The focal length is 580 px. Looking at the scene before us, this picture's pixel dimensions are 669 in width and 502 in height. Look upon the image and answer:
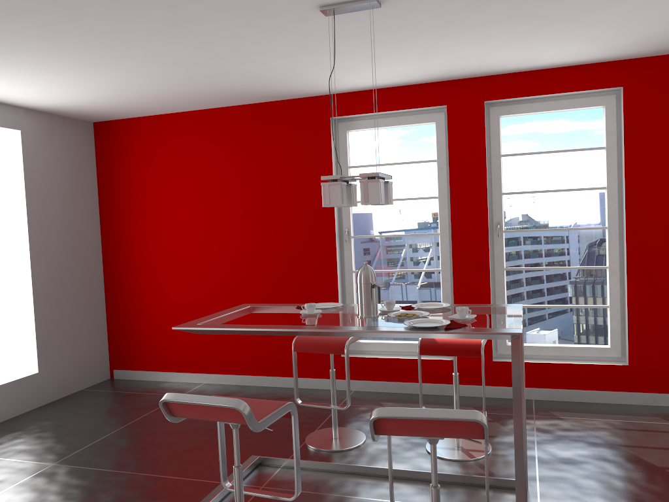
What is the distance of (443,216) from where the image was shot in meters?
4.90

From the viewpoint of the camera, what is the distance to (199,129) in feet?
17.8

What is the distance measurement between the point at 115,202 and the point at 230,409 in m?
4.15

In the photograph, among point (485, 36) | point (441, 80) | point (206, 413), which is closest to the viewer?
point (206, 413)

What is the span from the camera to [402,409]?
6.46ft

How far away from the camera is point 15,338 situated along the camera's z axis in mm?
5125

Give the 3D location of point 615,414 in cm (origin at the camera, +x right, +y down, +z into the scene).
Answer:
(204, 119, 422)

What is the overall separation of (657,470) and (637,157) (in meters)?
2.23

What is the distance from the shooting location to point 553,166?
15.2 feet

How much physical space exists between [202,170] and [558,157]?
3147 mm

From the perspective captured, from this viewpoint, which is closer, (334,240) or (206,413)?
(206,413)

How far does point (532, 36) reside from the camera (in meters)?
3.65

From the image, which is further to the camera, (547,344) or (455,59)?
(547,344)

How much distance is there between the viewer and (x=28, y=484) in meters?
3.51

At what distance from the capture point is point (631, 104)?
4.31 m

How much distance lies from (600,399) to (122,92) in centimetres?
445

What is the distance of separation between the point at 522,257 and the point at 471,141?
104 cm

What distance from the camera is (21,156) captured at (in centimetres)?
498

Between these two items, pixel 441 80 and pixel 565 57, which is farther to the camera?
pixel 441 80

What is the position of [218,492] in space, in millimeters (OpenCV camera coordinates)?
(-635, 1321, 3172)

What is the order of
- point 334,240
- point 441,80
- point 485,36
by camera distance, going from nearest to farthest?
point 485,36
point 441,80
point 334,240

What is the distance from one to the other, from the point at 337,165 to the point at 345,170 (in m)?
0.10

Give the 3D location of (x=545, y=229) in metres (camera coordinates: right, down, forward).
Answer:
(1.70, -0.17, 4.66)
